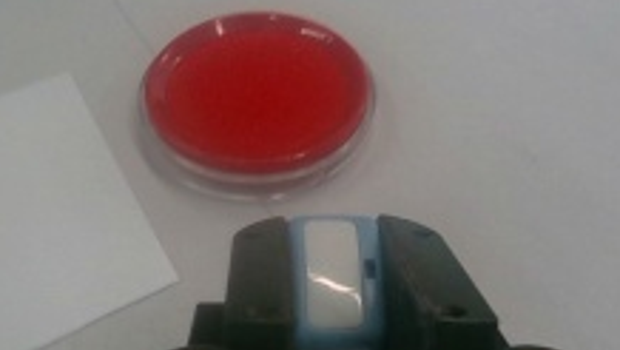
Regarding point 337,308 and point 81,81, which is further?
point 81,81

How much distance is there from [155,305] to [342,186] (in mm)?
71

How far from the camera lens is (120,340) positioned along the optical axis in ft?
0.545

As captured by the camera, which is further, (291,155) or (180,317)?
(291,155)

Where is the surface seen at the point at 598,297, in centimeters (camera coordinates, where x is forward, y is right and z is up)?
(18.0, 8.3, -3.6)

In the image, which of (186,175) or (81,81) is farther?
(81,81)

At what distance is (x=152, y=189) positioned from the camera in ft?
0.658

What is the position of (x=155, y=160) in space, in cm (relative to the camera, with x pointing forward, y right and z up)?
(20.8, -5.3, 0.5)

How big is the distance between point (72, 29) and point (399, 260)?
21.0 centimetres

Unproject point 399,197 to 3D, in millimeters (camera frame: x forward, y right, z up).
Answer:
(201, 29, -8)

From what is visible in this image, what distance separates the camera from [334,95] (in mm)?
211

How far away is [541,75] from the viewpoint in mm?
241

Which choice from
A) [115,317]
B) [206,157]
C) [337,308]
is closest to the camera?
[337,308]

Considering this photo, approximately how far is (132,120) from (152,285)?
0.069m

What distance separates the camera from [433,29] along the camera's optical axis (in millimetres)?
257

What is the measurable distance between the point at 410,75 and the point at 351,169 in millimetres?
52

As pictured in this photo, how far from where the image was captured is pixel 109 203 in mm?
196

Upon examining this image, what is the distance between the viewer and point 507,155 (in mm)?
214

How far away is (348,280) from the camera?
92 millimetres

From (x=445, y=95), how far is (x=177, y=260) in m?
0.115

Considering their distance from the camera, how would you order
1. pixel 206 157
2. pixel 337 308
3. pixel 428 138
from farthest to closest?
1. pixel 428 138
2. pixel 206 157
3. pixel 337 308

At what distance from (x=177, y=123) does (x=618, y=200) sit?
144mm

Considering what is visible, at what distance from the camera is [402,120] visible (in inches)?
8.78
